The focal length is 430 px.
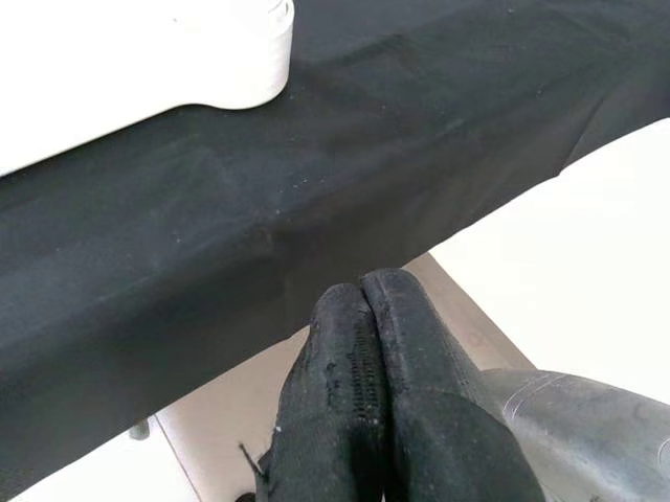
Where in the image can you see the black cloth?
(315, 158)

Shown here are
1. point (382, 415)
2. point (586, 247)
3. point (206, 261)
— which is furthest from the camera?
point (586, 247)

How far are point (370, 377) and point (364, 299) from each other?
2.2 cm

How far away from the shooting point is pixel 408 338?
68 millimetres

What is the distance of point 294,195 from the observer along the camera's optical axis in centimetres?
21.4

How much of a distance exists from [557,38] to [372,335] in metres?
0.354

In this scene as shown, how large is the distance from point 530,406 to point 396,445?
1.079ft

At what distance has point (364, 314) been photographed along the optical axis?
0.077m

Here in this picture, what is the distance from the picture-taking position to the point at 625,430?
28.0 centimetres

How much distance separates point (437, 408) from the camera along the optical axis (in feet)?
0.189

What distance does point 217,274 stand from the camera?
0.201 metres

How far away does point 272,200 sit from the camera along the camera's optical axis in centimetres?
21.1

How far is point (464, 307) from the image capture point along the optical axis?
930 mm

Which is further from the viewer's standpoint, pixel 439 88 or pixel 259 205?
pixel 439 88

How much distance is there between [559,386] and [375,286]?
329mm

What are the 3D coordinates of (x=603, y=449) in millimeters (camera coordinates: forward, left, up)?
(280, -176, -129)

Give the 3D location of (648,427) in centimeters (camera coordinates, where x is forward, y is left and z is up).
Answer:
(27.6, -20.3, -11.3)

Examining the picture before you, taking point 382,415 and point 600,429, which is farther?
point 600,429
